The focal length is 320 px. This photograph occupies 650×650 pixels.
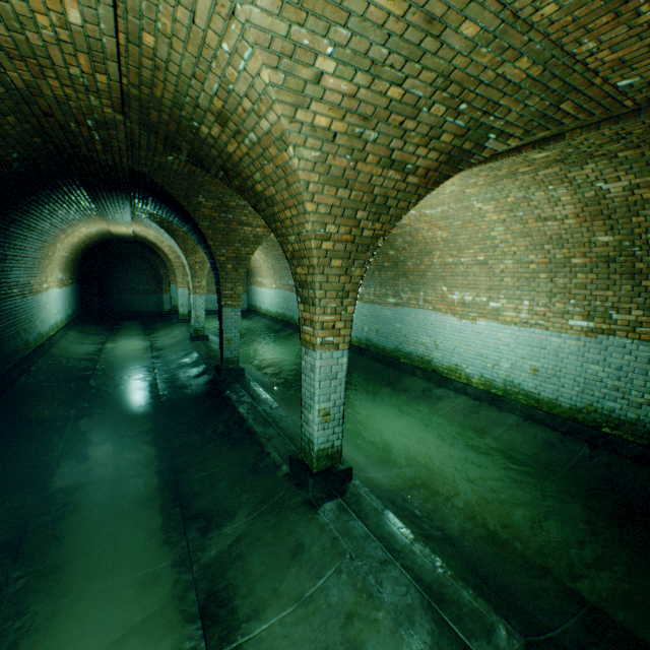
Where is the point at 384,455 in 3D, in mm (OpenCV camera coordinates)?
(1035, 2273, 5660)

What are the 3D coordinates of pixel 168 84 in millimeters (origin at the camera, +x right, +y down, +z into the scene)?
(-1351, -2069, 2799)

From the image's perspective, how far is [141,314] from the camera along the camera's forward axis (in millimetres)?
20516

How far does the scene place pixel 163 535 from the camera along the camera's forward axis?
3.95 metres

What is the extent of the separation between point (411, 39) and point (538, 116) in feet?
5.50

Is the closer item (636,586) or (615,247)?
(636,586)

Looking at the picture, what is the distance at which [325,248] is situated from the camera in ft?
11.5

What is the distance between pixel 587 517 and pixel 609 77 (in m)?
5.21

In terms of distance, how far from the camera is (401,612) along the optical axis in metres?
2.66

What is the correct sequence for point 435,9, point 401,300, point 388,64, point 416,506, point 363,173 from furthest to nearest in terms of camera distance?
point 401,300 → point 416,506 → point 363,173 → point 388,64 → point 435,9

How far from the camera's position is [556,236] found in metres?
5.64

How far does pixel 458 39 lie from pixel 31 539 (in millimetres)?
6430

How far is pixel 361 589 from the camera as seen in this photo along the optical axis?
9.43ft

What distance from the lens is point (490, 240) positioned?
6.68 meters

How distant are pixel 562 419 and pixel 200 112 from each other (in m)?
7.36

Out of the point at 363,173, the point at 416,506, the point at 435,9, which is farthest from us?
the point at 416,506

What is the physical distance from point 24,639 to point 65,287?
14934mm

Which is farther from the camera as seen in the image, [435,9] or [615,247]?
[615,247]

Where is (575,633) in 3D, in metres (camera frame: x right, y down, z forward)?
(2.19, 2.70, 2.84)

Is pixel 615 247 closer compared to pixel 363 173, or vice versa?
pixel 363 173

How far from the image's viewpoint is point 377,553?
10.6 ft

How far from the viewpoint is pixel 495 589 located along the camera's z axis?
3115 mm

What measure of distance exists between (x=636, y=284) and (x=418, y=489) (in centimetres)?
460
